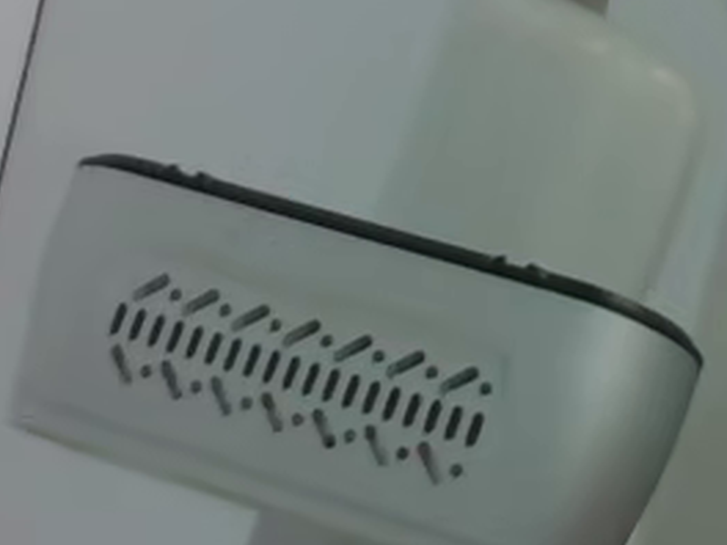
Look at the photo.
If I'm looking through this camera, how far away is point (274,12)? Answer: ~95.6 cm.
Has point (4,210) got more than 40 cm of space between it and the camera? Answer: Yes.
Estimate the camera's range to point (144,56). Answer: ~96.5 cm.
